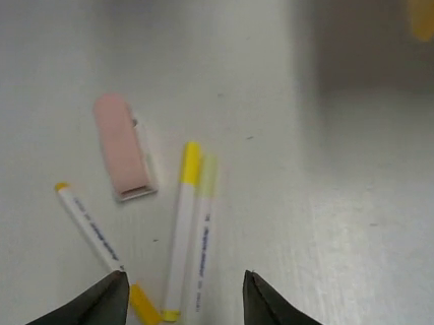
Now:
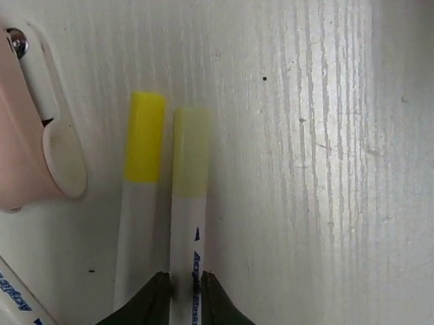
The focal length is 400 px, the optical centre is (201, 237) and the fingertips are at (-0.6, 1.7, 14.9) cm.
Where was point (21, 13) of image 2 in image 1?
[136, 115]
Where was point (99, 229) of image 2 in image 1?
[162, 215]
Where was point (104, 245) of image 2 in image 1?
[164, 224]
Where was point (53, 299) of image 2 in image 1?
[131, 255]
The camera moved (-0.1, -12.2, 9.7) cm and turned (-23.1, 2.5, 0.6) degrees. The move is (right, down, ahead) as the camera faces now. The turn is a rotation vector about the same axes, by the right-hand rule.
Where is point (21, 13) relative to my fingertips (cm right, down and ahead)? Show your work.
Match in image 1: (136, 115)
Lens distortion: small
Corrected for the turn = (136, 115) rotated by (23.1, -2.5, -0.6) degrees = (96, -101)
Shift in y = -101 − 13 = -114 px
Pixels from centre = -101 − 237 = -338 px
Depth = (focal length × move down − pixels from centre × move ahead) / shift = (400 × (-12.2) − (-338) × 9.7) / (-114) = (-4880 − (-3278.6)) / (-114) = -1601.4 / (-114) = 14.0 cm
Right of the camera ≈ -6.4 cm
Down from the camera ≈ -8.0 cm
From the fingertips = (right, down, depth) − fingertips = (-6.4, -8.0, 14.0) − (-0.6, 1.7, 14.9) = (-5.8, -9.7, -0.9) cm
Between the fingers? no
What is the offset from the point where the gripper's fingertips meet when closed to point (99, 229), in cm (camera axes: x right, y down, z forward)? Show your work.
Match in image 1: (162, 215)
Lens distortion: small
Corrected for the turn = (162, 215) rotated by (23.1, -2.5, -0.6) degrees = (137, 40)
Shift in y = 40 − 229 = -189 px
Pixels from centre = 40 − 237 = -197 px
Depth = (focal length × move down − pixels from centre × move ahead) / shift = (400 × (-12.2) − (-197) × 9.7) / (-189) = (-4880 − (-1910.9)) / (-189) = -2969.1 / (-189) = 15.7 cm
Right of the camera = (x − centre x) × depth / focal length = (99 − 201) × 15.7 / 400 = -4.0 cm
Down from the camera = (y − centre y) × depth / focal length = (229 − 237) × 15.7 / 400 = -0.3 cm
From the fingertips = (right, down, depth) − fingertips = (-4.0, -0.3, 15.7) − (-0.6, 1.7, 14.9) = (-3.4, -2.0, 0.8) cm
Between the fingers? no
